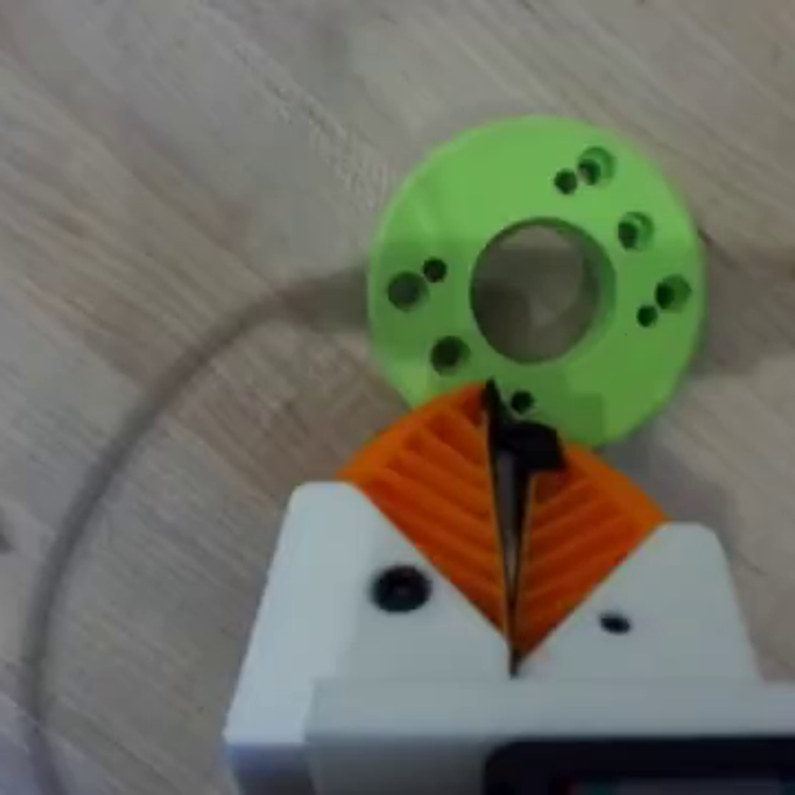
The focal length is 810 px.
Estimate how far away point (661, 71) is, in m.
0.223
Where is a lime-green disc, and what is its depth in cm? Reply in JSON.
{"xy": [440, 221], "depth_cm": 20.7}
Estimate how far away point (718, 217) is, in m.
0.227
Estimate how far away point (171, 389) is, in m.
0.221
